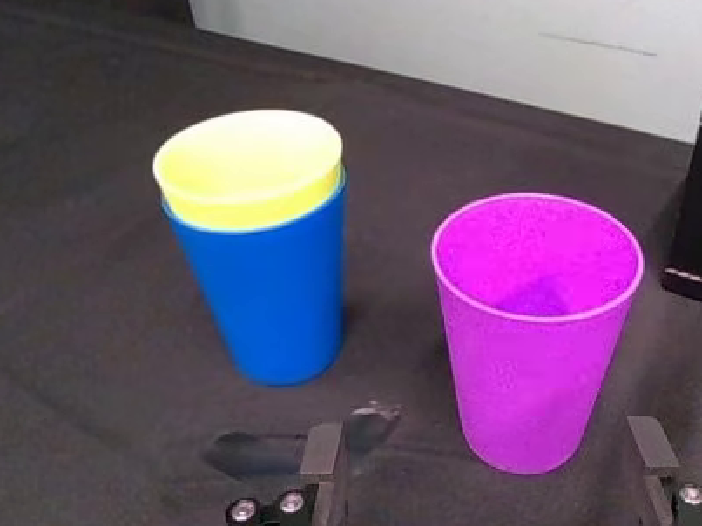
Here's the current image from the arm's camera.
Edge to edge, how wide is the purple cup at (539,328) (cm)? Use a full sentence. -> A grasp on the purple cup at (539,328) requires a jaw opening of about 5.5 centimeters.
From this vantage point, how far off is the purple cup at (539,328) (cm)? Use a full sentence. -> The distance from the camera to the purple cup at (539,328) is 18.4 centimeters.
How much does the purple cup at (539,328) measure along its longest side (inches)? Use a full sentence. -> The longest measurement of the purple cup at (539,328) is around 3.6 inches.
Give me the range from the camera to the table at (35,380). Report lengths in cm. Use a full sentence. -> The camera sees the table at (35,380) at a depth of 27.4 centimeters.
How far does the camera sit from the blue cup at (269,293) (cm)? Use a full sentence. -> The blue cup at (269,293) sits 23.5 centimeters from the camera.
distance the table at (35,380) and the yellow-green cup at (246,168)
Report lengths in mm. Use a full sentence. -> The direct distance between the table at (35,380) and the yellow-green cup at (246,168) works out to 124 millimeters.
